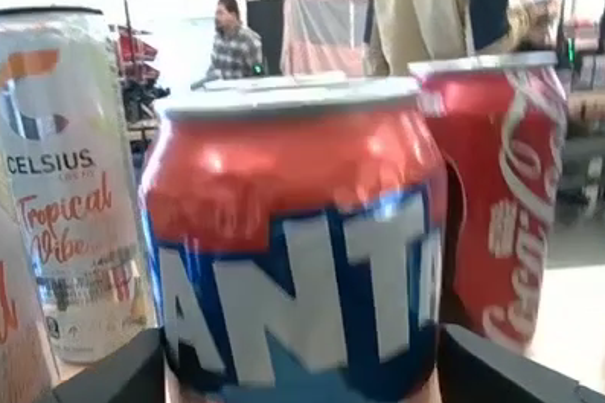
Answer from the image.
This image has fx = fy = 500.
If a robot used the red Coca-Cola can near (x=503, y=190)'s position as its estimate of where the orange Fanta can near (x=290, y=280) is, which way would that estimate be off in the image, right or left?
right
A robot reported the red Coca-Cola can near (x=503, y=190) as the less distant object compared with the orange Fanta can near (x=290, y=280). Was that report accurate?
no
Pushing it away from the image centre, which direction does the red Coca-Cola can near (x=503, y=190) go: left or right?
right
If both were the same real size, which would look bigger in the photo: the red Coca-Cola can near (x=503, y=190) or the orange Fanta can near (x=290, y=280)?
the orange Fanta can
